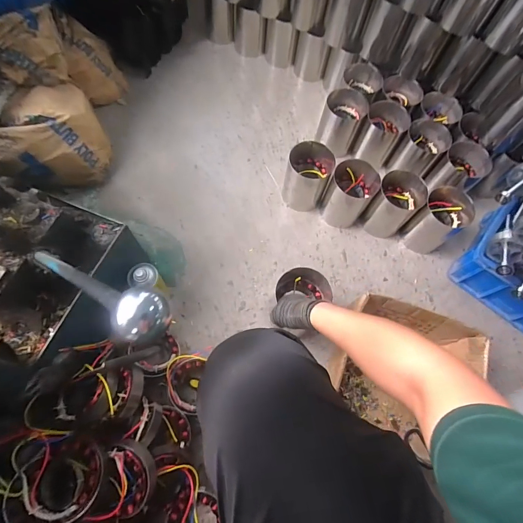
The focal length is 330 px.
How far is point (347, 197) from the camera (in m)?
0.859
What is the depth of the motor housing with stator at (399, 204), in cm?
91.9
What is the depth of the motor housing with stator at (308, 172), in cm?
93.2
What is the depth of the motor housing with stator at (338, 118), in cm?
102.2
